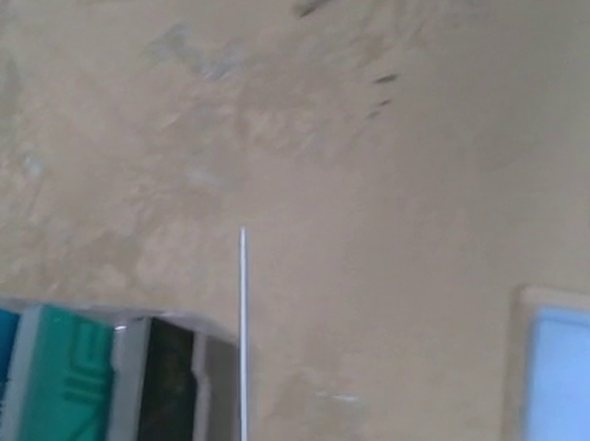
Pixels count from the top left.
does the spot at pixel <240, 51> exceed 30 inches in distance from the camera
(yes/no)
No.
What depth would a depth sensor at the camera report for the spot at pixel <456, 294>, in inches?
11.7 inches.
depth from camera for the spot at pixel <155, 61>
[inches]
14.5 inches.
From this vantage point, how far off is the spot at pixel <191, 409>, in inches?
9.1 inches.
